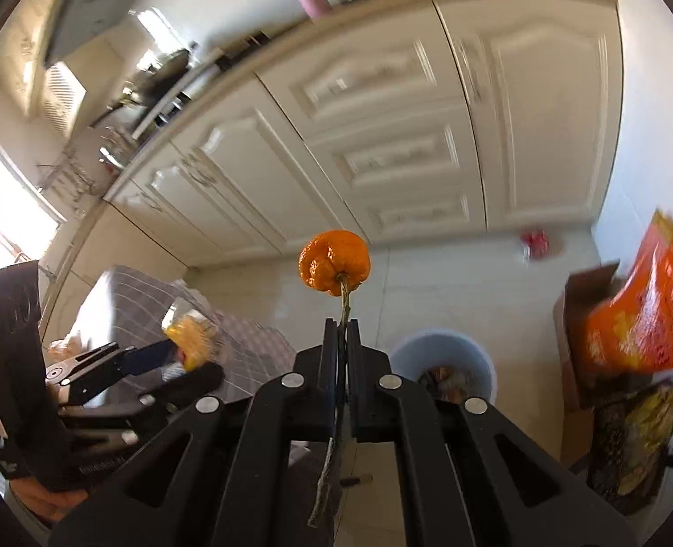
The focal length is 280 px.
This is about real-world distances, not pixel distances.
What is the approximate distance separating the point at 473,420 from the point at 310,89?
2.019 feet

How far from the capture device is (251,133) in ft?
2.05

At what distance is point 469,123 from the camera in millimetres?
477

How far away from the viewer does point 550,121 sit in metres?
0.39

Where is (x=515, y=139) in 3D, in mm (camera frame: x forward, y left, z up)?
(470, -404, 298)

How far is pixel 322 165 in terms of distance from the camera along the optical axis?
687 mm

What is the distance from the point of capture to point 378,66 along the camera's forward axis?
1.366ft

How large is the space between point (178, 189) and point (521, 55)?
1.12 m

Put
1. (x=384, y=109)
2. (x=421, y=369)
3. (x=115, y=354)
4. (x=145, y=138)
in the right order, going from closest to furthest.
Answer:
(x=115, y=354), (x=384, y=109), (x=421, y=369), (x=145, y=138)

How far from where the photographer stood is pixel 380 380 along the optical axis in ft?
0.28

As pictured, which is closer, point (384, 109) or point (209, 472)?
point (209, 472)

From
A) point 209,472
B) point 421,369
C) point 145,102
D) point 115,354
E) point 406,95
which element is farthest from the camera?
point 145,102

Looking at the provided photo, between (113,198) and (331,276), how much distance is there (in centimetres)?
148.9

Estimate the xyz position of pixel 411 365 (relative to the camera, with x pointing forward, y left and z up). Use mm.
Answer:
(612, -175, -220)

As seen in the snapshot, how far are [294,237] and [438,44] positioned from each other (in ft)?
2.68

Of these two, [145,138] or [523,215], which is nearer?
[523,215]

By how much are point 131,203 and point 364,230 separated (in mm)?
1129

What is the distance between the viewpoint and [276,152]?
26.51 inches

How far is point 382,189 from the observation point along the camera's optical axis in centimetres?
72.4

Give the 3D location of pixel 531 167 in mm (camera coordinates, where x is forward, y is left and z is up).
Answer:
(518, -481, 256)

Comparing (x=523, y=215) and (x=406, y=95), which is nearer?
(x=406, y=95)

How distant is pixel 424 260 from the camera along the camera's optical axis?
91.4 cm

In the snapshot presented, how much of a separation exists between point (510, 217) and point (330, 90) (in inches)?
23.97
